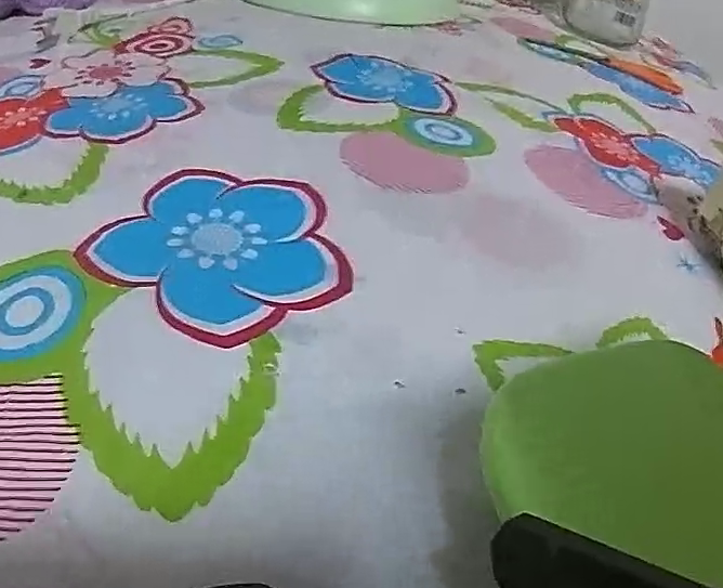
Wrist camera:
Does the point at (551, 342) or the point at (220, 512) sit farther from the camera? -> the point at (551, 342)
Compare the point at (44, 50) with the point at (560, 342): which one is closer to the camera? -> the point at (560, 342)
How far off is the point at (339, 512) from whoever took this picture? Report lengths in metres. -> approx. 0.141 metres
Work out how far the point at (220, 512) is from the point at (349, 298). Report lengths in metres. -> approx. 0.082 metres
